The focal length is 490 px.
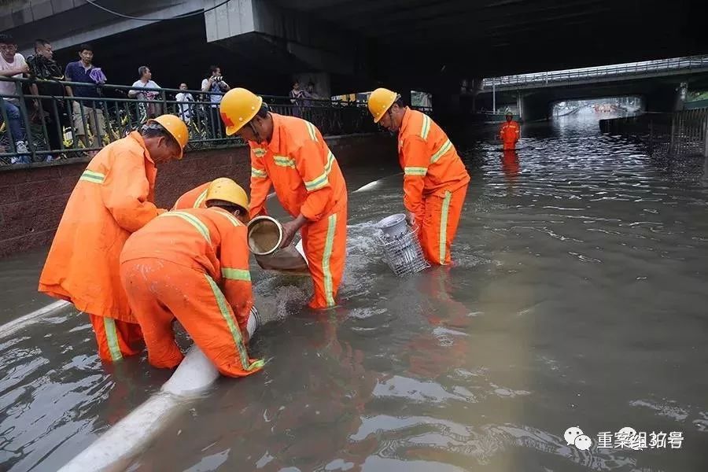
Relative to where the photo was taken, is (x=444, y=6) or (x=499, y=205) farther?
(x=444, y=6)

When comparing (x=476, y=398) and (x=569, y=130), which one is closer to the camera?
(x=476, y=398)

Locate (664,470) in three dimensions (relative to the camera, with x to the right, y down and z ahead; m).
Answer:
(1.29, 0.98, 2.04)

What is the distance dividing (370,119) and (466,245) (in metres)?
13.9

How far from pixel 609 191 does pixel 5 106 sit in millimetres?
9074

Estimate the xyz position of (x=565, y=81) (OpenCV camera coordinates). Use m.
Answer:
(19.89, -14.55, 46.19)

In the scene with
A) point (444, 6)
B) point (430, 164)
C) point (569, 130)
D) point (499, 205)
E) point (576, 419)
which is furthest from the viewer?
point (569, 130)

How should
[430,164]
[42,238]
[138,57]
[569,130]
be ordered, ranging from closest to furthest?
[430,164], [42,238], [138,57], [569,130]

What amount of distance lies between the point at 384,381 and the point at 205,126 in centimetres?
782

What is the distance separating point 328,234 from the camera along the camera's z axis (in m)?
3.78

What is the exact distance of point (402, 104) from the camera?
450cm

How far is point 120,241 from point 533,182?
28.8 feet

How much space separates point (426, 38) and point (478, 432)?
1719cm

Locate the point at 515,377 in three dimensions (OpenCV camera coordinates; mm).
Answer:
(920, 808, 2791)

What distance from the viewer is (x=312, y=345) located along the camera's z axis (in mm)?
3422

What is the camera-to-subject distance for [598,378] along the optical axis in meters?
2.71

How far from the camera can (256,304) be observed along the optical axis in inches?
171

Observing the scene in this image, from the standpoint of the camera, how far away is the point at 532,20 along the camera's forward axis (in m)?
15.8

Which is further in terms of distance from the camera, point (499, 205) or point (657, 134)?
point (657, 134)

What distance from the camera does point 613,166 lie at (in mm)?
12125

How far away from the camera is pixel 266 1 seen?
40.5 ft

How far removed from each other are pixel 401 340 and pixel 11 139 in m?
5.46

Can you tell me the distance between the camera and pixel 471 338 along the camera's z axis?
3.33 metres
